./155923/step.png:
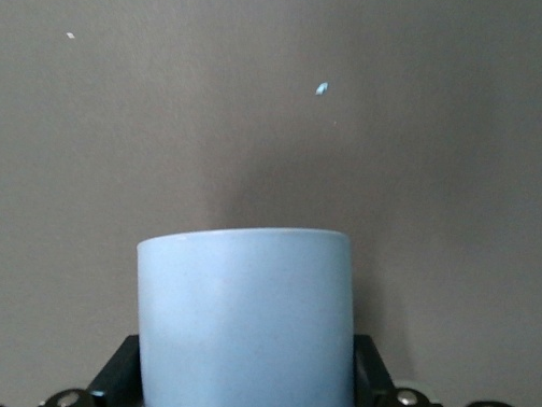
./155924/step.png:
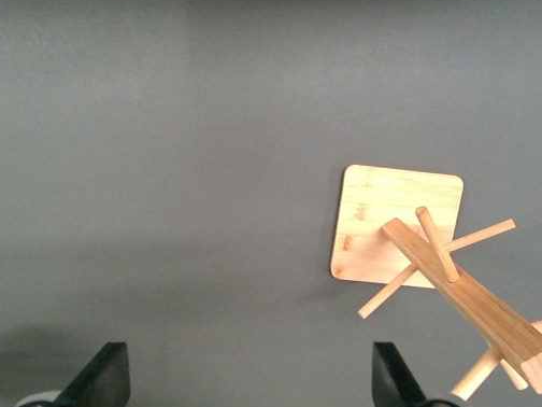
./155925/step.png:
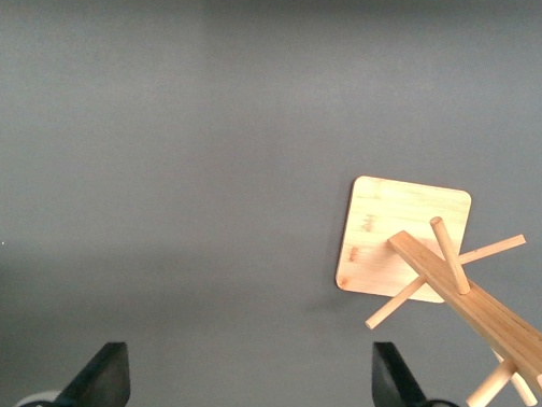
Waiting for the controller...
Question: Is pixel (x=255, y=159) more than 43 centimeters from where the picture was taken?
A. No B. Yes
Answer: B

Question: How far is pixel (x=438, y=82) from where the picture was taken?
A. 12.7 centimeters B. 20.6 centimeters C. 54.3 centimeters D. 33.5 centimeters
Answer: C

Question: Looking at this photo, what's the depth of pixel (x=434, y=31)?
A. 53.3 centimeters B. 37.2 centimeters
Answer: A

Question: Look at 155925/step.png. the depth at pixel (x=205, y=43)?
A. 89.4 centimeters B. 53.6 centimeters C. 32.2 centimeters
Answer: B

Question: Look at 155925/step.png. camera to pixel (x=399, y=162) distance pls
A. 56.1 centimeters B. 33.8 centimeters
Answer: A

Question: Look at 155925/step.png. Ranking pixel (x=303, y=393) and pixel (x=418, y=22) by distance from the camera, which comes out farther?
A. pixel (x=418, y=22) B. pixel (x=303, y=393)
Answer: B

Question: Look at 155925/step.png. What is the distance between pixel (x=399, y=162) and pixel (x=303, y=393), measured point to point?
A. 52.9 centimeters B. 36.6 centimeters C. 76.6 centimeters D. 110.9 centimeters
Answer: B

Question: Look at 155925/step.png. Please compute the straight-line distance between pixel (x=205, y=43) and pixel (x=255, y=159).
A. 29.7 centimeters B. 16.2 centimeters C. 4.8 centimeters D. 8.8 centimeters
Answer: B

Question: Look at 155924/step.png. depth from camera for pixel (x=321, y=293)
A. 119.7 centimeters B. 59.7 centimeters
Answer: B

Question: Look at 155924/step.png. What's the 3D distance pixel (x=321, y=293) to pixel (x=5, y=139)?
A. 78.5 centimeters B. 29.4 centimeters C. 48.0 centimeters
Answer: C

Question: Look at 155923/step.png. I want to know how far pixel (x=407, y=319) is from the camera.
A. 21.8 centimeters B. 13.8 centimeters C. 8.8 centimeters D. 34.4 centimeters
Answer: A

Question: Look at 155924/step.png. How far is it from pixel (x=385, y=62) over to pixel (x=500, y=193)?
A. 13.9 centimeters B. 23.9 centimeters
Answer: B

